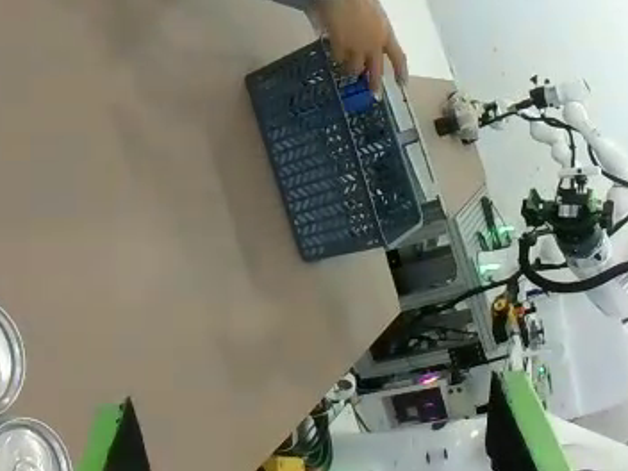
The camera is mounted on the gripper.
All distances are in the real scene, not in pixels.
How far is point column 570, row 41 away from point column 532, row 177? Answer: approx 0.91 m
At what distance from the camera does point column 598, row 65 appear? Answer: Estimated at 3.74 m.
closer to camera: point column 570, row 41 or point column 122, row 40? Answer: Closer: point column 122, row 40
